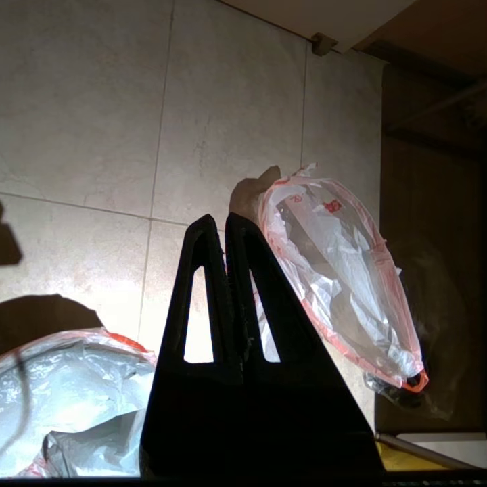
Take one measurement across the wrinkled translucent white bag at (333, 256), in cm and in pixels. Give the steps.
Actual size ≈ 36.1 cm
Edges: (289, 176), (407, 388)
Size in pixels = √((407 - 289)² + (388 - 176)²) = 243 px
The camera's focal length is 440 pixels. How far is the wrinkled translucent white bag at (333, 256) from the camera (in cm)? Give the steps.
Distance = focal length × actual size / size in pixels = 440 × 36.1 / 243 = 65.4 cm
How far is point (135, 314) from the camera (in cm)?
74.4
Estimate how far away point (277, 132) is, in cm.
91.2
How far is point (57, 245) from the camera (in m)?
0.714
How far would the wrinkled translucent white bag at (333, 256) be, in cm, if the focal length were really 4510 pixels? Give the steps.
Distance = focal length × actual size / size in pixels = 4510 × 36.1 / 243 = 670.0 cm
